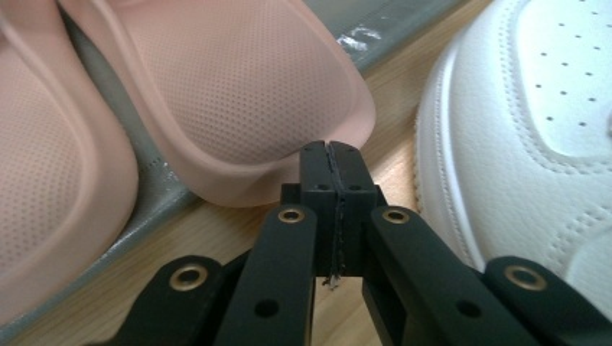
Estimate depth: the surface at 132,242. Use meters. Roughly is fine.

0.13 meters

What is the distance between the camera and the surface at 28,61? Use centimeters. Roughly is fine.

14 centimeters

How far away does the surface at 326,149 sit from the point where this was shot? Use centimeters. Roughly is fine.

10 centimeters

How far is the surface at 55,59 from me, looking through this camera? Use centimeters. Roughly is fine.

14 centimeters

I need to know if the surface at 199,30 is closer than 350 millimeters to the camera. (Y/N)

Y

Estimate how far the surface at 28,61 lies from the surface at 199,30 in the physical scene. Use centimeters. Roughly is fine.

8 centimeters

